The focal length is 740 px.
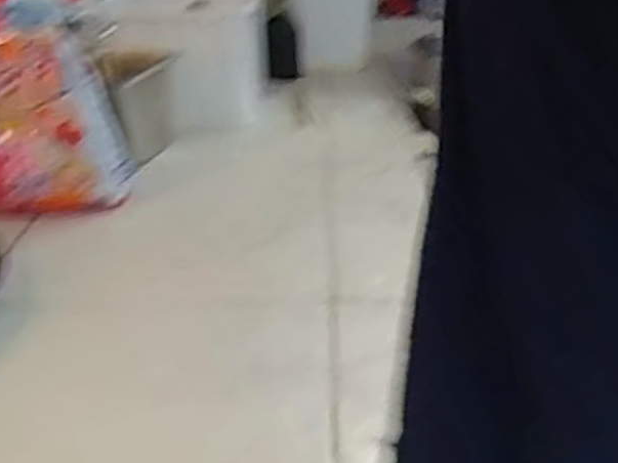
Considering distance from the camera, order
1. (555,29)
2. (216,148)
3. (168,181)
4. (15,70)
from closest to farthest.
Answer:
1. (555,29)
2. (15,70)
3. (168,181)
4. (216,148)

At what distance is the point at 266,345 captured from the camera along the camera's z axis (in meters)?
0.777

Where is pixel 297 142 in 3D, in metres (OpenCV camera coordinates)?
(-0.021, -0.171, 1.428)

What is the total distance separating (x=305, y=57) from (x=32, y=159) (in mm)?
815

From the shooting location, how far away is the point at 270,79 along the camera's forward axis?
4.999 ft

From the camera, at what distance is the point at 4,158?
3.308ft

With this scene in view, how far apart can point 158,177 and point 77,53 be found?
0.717ft

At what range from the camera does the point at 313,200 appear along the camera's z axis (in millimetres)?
1418

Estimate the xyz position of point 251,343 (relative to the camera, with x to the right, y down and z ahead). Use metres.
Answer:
(-0.061, 0.119, 0.779)

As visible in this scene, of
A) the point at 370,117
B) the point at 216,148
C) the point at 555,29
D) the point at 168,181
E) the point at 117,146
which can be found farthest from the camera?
the point at 370,117

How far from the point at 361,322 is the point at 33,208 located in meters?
0.555

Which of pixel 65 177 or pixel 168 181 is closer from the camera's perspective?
pixel 65 177

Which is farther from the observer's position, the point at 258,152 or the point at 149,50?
the point at 258,152

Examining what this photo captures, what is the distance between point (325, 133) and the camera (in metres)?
1.432

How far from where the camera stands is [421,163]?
1.188 m

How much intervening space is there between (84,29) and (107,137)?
15.0 centimetres

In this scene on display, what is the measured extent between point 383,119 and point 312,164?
0.615ft

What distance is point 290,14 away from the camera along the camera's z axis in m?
1.546

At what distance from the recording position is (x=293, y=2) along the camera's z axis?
1540mm

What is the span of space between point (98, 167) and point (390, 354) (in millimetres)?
552

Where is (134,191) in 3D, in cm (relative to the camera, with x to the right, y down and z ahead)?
(-26.0, -6.0, 111.4)

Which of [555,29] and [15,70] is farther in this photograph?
[15,70]

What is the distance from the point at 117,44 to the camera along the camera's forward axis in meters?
1.102
